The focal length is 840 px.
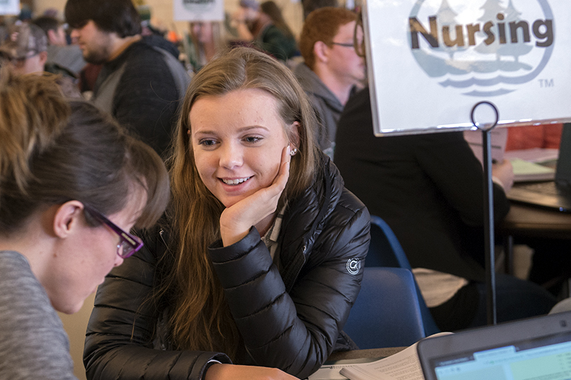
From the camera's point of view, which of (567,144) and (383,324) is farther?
(567,144)

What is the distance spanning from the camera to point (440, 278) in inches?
107

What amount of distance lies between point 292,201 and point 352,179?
4.03ft

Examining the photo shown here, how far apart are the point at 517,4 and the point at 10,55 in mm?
3166

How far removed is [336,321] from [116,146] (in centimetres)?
73

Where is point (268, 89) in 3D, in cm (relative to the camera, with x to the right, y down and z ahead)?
(-4, -20, 170)

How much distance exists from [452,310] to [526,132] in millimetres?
1654

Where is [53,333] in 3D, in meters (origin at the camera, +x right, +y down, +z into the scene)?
(-0.24, 0.15, 0.84)

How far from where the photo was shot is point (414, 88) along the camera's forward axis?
1.82 m

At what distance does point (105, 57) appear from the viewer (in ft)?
13.0

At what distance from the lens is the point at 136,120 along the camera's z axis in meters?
3.55

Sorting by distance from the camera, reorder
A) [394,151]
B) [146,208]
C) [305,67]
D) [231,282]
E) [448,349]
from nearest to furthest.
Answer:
[448,349]
[146,208]
[231,282]
[394,151]
[305,67]

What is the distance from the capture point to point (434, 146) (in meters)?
2.76

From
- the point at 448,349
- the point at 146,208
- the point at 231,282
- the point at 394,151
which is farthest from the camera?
the point at 394,151

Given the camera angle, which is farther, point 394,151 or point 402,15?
point 394,151

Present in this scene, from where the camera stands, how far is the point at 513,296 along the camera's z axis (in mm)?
2652

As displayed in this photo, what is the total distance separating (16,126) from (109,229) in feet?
0.54

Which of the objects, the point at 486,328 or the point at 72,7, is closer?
the point at 486,328

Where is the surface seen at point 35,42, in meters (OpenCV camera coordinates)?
(-1.33, -0.78, 4.46)

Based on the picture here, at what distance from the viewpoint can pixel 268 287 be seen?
1.49 metres

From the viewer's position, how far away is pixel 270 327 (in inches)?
58.0

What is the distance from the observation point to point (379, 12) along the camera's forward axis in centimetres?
180

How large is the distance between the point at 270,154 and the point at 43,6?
1199 cm
